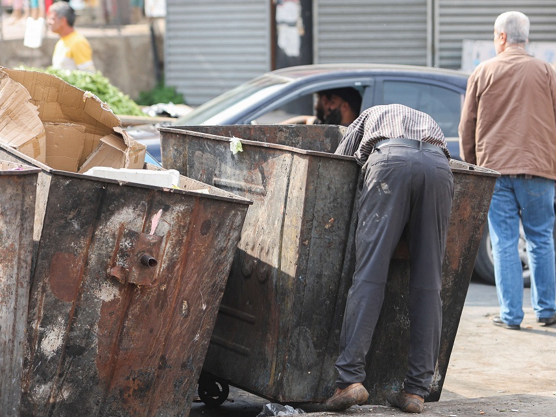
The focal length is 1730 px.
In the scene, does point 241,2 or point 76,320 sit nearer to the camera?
point 76,320

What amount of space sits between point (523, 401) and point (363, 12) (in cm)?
1837

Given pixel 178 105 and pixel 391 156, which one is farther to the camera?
pixel 178 105

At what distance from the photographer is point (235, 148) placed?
26.6ft

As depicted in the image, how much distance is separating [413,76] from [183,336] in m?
7.48

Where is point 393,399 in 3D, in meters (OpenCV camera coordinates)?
(0.53, 0.88, 7.95)

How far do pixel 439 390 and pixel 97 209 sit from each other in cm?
261

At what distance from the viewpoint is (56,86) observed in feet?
28.5

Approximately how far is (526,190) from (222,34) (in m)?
15.6

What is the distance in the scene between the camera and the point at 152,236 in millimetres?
6775

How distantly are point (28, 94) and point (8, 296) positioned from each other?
2.34m

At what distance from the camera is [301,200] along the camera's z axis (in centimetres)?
755

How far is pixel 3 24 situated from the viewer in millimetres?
30140

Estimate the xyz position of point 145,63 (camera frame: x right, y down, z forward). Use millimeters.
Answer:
(-2176, -2378, 28335)

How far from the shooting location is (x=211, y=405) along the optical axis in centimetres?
899

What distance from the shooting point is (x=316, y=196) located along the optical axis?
7.61 m

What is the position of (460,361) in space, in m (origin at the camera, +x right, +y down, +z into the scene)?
(1.12, 0.93, 10.57)

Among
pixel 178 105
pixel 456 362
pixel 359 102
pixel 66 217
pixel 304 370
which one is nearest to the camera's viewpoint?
pixel 66 217

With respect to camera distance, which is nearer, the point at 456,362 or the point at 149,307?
the point at 149,307

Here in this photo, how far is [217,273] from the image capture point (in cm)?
718

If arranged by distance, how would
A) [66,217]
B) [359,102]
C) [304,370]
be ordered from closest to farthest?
1. [66,217]
2. [304,370]
3. [359,102]

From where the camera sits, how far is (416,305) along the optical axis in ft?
25.5

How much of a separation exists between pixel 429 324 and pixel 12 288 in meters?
2.20
